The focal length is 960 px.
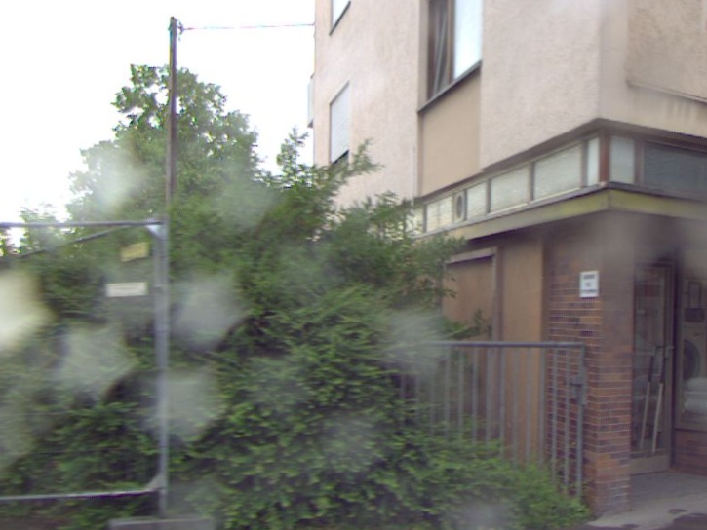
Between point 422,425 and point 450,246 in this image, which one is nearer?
point 422,425

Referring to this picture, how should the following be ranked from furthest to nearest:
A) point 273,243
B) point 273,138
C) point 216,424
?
point 273,138, point 273,243, point 216,424

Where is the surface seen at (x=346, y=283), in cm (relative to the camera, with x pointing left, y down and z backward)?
(5, 15, -740)

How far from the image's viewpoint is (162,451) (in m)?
6.78

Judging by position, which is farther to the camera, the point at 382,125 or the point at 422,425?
the point at 382,125

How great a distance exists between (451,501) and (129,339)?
267 centimetres

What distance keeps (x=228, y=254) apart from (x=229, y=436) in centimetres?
139

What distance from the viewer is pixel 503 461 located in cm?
739

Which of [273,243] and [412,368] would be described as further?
[273,243]

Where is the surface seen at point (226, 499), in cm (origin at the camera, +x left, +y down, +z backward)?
(90, 160, -672)

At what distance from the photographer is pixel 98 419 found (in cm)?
677

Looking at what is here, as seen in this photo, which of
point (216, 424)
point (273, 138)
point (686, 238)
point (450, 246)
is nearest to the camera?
point (216, 424)

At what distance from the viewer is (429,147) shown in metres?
11.8

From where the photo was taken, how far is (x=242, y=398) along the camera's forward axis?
22.5ft

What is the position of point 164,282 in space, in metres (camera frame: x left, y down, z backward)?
(1.39, 0.13, -7.08)

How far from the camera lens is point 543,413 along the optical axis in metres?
8.38

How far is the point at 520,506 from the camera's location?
718 cm

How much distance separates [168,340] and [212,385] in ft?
1.65

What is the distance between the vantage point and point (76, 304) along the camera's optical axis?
696cm

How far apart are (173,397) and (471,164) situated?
4632mm

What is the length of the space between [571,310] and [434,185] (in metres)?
4.29

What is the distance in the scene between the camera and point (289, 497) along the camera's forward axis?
6.82 m

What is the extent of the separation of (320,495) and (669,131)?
413 centimetres
